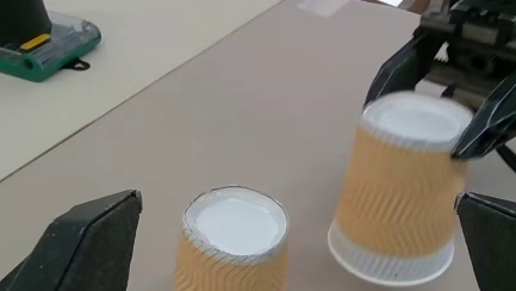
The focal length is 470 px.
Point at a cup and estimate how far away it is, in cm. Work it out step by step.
Location: (395, 223)
Edges: (383, 284), (418, 94)
Apparent size = √((418 - 383)² + (284 - 94)²) = 193 px
Real size ≈ 11.1 cm
Distance = focal length · real size / apparent size = 470 · 11.1 / 193 = 27.0 cm
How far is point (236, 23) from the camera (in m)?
0.648
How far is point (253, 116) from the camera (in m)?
0.462
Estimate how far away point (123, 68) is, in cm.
51.5
